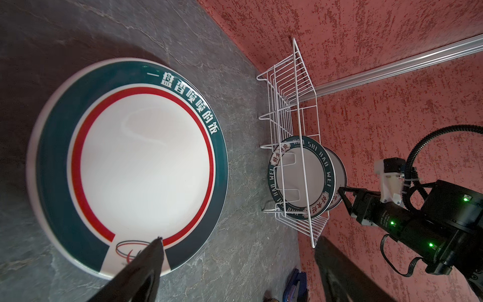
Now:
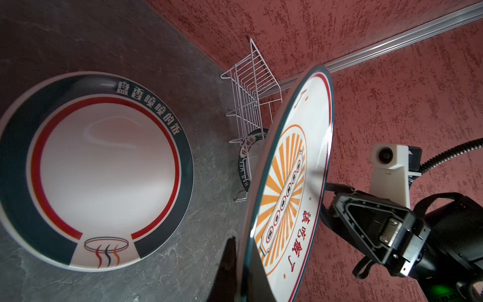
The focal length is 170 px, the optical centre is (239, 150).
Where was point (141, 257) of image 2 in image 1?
[171, 269]
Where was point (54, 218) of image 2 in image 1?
[89, 215]
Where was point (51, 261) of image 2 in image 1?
[81, 266]
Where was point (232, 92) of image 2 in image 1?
[267, 95]
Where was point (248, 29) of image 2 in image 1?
[293, 28]
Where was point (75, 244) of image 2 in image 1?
[107, 247]
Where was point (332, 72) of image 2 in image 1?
[378, 79]
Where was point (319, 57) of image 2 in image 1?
[365, 62]
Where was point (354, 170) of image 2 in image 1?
hidden
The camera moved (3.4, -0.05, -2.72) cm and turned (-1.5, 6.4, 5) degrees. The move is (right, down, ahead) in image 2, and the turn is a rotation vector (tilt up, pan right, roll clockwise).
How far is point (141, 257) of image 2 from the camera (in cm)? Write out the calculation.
In image 1: (171, 269)
Lens distortion: small, but non-square pixels can throw off triangulation
Depth by eye ≈ 19.1 cm
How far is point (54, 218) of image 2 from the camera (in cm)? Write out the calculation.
In image 1: (89, 215)
Lens distortion: small
Corrected for the turn = (89, 215) rotated by (1.5, -6.4, -5) degrees = (61, 232)
Shift in y = 232 - 218 = 14 px
Pixels from centre = 232 - 150 = 82 px
Depth = (focal length × move down - pixels from centre × move ahead) / shift = (170 × (-0.05) - 82 × (-2.72)) / 14 = (-8.5 - (-223.04)) / 14 = 214.54 / 14 = 15.3 cm
